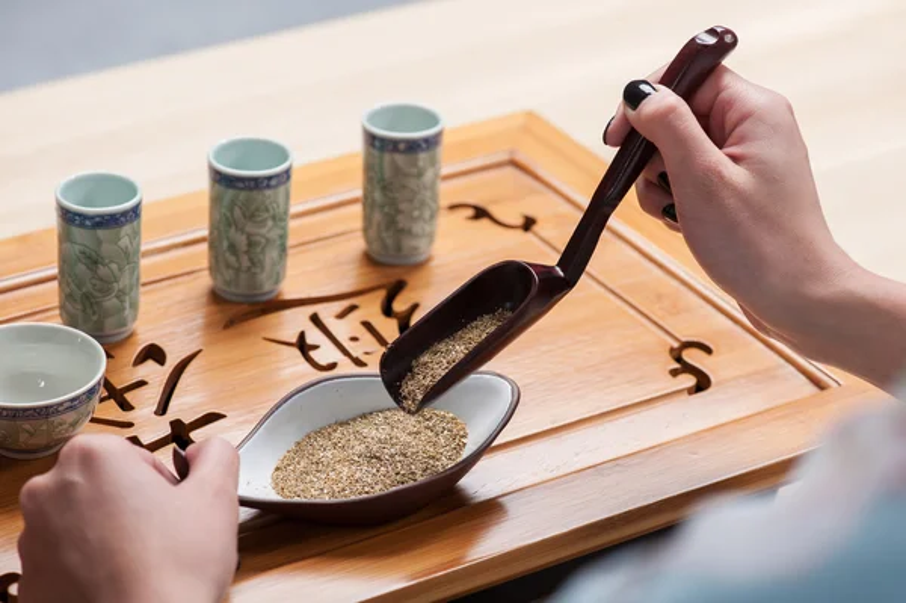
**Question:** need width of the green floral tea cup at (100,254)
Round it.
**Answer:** 3 cm

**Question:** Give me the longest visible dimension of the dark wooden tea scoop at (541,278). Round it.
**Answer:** 17 cm

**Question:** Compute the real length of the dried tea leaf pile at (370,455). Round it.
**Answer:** 7 cm

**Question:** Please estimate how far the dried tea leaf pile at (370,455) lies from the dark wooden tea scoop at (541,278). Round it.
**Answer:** 8 cm

